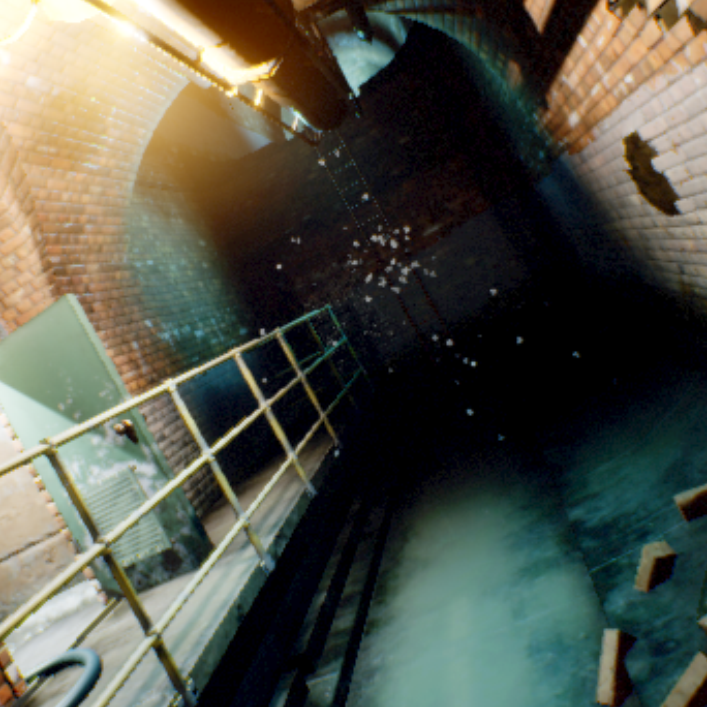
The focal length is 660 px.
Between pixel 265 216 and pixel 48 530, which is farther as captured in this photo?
pixel 265 216

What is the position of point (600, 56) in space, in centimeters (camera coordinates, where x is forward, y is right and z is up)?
(371, 138, 168)

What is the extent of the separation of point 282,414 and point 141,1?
7.35m

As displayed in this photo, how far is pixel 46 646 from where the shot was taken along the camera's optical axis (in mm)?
4839

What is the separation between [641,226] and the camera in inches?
196

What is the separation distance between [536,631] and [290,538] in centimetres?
172

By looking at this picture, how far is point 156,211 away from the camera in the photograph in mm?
8894

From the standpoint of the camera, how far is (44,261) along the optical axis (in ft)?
17.4

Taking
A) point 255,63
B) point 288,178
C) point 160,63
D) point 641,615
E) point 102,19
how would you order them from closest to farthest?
point 641,615 → point 255,63 → point 102,19 → point 160,63 → point 288,178

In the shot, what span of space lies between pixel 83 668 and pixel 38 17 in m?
4.15

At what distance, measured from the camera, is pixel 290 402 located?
10157 millimetres

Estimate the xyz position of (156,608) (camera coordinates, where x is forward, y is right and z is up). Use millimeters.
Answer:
(4318, -1289, -1642)

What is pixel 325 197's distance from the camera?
10991 millimetres

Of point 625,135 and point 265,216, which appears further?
point 265,216

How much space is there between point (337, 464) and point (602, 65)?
4.21 m

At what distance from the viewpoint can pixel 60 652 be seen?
14.2 ft

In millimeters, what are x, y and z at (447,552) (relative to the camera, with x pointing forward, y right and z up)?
(5387, 731, -1570)

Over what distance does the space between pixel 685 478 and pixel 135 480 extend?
11.7 feet

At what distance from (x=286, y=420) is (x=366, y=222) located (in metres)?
3.50

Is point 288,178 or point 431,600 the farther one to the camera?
point 288,178

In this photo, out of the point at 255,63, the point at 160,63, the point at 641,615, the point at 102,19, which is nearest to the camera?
the point at 641,615

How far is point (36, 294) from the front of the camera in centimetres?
517

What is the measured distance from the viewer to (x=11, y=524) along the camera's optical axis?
546cm
